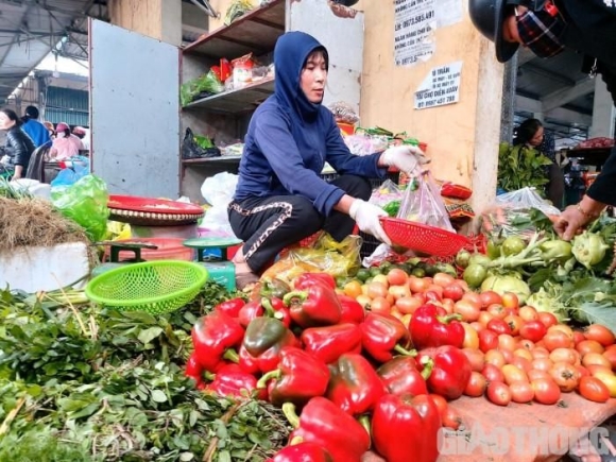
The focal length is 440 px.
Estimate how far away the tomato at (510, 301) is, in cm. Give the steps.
Endpoints: (502, 300), (519, 300)
True span ≈ 6.7 cm
Span in the image = 519 − 502 = 17 px
Depth = focal length × true span ÷ span in the image = 440 × 6.7 ÷ 17 = 173.4 cm
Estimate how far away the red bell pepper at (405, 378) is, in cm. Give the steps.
Endpoints: (378, 375), (421, 375)
True span ≈ 11.0 cm
Span in the image = 421 − 378 = 43 px
Depth = focal length × true span ÷ span in the image = 440 × 11.0 ÷ 43 = 112.6 cm
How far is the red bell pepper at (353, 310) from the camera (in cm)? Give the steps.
Endpoints: (348, 296), (348, 322)
True span ≈ 8.1 cm
Span in the image = 322 − 296 = 26 px
Depth = focal length × true span ÷ span in the image = 440 × 8.1 ÷ 26 = 137.1 cm
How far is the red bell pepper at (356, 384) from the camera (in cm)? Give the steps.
Endpoints: (329, 365), (375, 402)
True span ≈ 14.2 cm
Span in the image = √((375 − 329)² + (402 − 365)²) = 59 px
Depth = focal length × true span ÷ span in the image = 440 × 14.2 ÷ 59 = 105.9 cm
